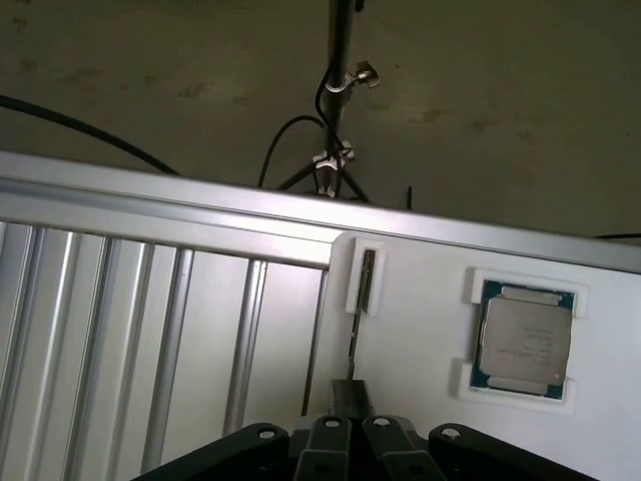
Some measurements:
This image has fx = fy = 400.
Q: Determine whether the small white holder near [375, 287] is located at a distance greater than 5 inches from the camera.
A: yes
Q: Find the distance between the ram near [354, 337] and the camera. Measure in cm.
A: That's 20.0 centimeters.
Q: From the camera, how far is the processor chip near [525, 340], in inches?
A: 7.5 inches.
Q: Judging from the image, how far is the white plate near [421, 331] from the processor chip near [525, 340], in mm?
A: Looks like 49 millimeters.
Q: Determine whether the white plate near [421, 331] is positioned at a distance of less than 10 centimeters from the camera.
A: no
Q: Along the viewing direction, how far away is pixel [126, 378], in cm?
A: It's 20.9 centimeters away.
